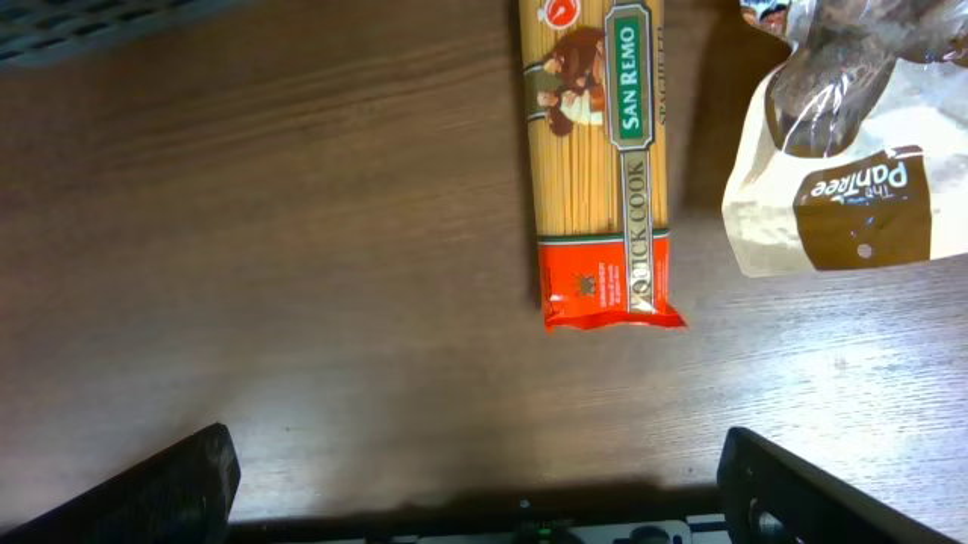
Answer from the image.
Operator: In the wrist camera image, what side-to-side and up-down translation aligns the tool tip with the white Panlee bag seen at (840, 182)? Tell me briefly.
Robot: Shift it 0.204 metres to the right and 0.002 metres up.
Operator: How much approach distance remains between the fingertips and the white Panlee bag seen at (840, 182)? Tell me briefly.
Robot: I'd say 0.203 metres.
